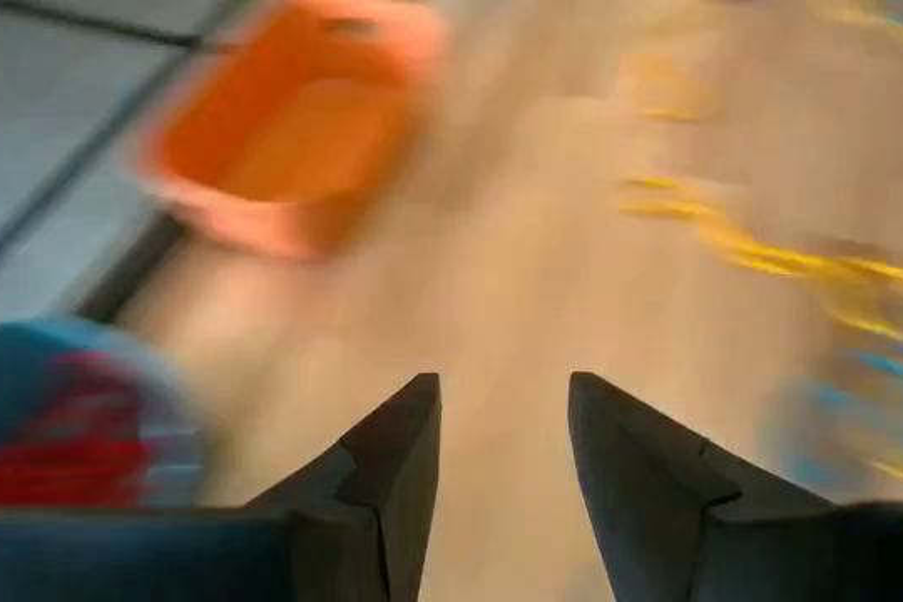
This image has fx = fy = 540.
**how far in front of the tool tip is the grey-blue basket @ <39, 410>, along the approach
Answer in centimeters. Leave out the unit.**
10.6

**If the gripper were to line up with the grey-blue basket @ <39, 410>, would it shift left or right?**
left

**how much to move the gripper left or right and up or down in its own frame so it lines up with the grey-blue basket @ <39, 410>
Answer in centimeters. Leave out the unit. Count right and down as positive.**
(-19.4, 6.7)

